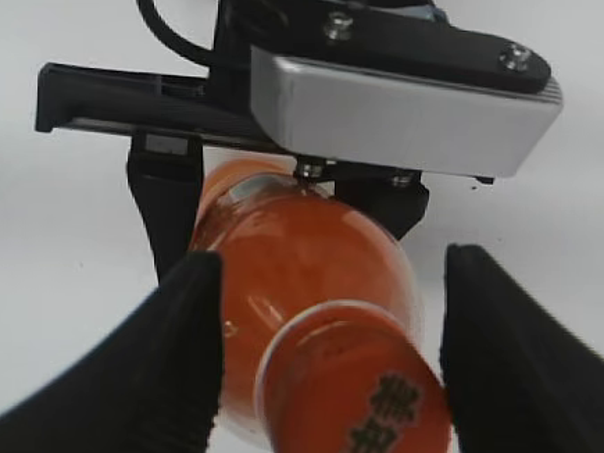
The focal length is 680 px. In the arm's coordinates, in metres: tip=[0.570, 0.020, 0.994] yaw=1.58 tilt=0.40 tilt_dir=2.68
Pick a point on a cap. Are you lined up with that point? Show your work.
Cap: at (374, 439)
Where the gripper would land: (335, 302)
Gap right in the image ~ 0.002 m
Gap up in the image ~ -0.017 m
Image right, in the arm's axes = (cos(yaw), sin(yaw)) = (cos(1.58), sin(1.58)) = (-0.009, 1.000)
Image up, in the arm's axes = (-sin(yaw), cos(yaw)) = (-1.000, -0.009)
Move = gap right * image right + gap up * image up = 0.002 * (-0.009, 1.000) + (-0.017) * (-1.000, -0.009) = (0.017, 0.002) m
Goal = tip + move = (0.570, 0.020) + (0.017, 0.002) = (0.587, 0.022) m
Length of the move = sqrt(0.017**2 + 0.002**2) = 0.017 m
Lined up (within 0.02 m)? 0.017 < 0.02, so yes
